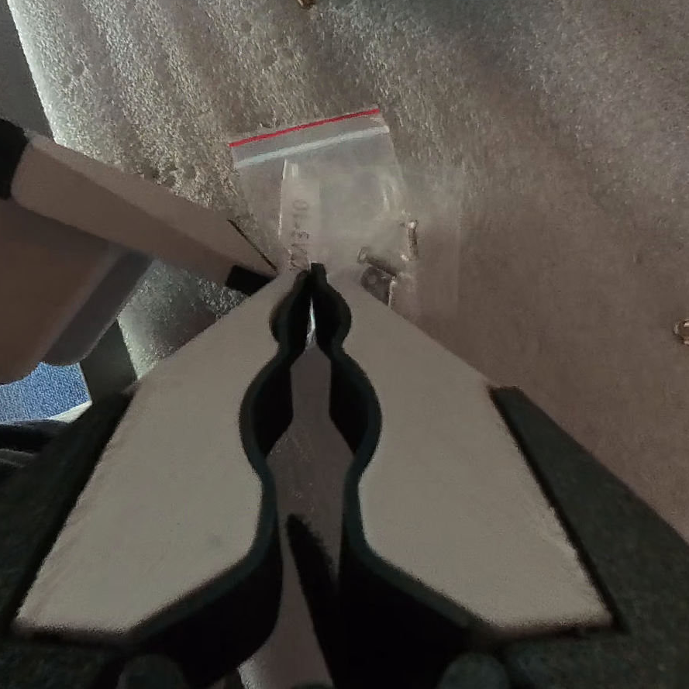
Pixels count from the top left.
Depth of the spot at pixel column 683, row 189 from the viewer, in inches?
about 5.8 inches
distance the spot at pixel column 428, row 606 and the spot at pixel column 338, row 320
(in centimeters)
about 6.0 centimeters
